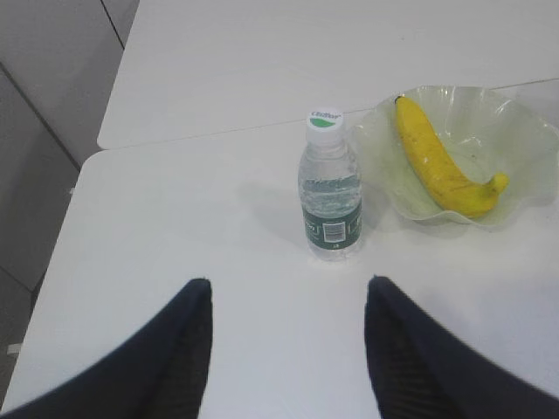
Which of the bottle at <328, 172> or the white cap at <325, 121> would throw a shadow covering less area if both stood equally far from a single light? The white cap.
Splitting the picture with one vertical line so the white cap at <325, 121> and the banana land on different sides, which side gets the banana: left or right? Right.
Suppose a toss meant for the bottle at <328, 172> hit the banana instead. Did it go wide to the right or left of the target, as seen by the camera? Right.
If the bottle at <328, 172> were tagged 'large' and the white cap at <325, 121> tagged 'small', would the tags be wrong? No.
